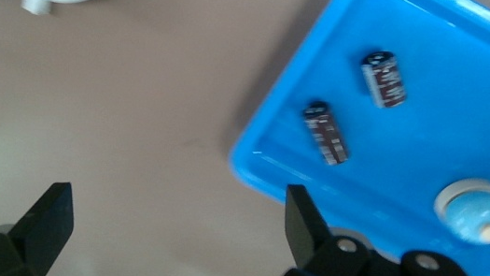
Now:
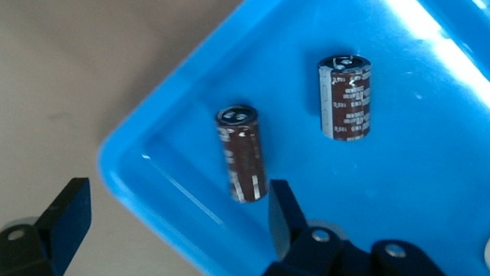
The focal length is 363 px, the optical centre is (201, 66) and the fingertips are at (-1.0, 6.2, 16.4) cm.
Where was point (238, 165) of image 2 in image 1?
[327, 141]
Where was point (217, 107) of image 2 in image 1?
[300, 107]
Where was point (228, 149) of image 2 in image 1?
[316, 132]
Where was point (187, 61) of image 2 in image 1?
[276, 84]
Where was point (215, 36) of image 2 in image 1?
[292, 65]
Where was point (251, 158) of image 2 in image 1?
[334, 134]
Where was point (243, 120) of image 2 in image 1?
[321, 111]
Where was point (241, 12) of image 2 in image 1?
[304, 46]
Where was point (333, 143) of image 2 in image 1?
[383, 111]
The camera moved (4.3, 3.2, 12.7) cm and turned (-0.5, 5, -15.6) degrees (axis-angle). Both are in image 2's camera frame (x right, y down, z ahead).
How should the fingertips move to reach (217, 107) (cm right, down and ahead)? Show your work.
Same point in image 1: (300, 107)
Lens distortion: small
Corrected for the turn = (300, 107) rotated by (0.5, -5, 15.6) degrees = (253, 124)
Parallax in x = 253 - 217 = 36 px
Pixels from centre = 253 - 201 = 52 px
Depth = (focal length * move right - pixels from centre * move ahead) / parallax = (363 * 4.3 - 52 * 12.7) / 36 = (1560.9 - 660.4) / 36 = 900.5 / 36 = 25.0 cm
Right of the camera = (x - centre x) * depth / focal length = (217 - 201) * 25.0 / 363 = 1.1 cm
Down from the camera = (y - centre y) * depth / focal length = (107 - 66) * 25.0 / 363 = 2.8 cm
Offset = (right, down, depth) - fingertips = (1.1, 2.8, 25.0) - (-1.0, 6.2, 16.4) = (2.1, -3.4, 8.6) cm
Between the fingers? no
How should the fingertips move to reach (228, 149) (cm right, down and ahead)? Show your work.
Same point in image 1: (316, 132)
Lens distortion: small
Corrected for the turn = (316, 132) rotated by (0.5, -5, 15.6) degrees = (261, 151)
Parallax in x = 261 - 228 = 33 px
Pixels from centre = 261 - 201 = 60 px
Depth = (focal length * move right - pixels from centre * move ahead) / parallax = (363 * 4.3 - 60 * 12.7) / 33 = (1560.9 - 762) / 33 = 798.9 / 33 = 24.2 cm
Right of the camera = (x - centre x) * depth / focal length = (228 - 201) * 24.2 / 363 = 1.8 cm
Down from the camera = (y - centre y) * depth / focal length = (149 - 66) * 24.2 / 363 = 5.5 cm
Offset = (right, down, depth) - fingertips = (1.8, 5.5, 24.2) - (-1.0, 6.2, 16.4) = (2.8, -0.7, 7.8) cm
Between the fingers? no
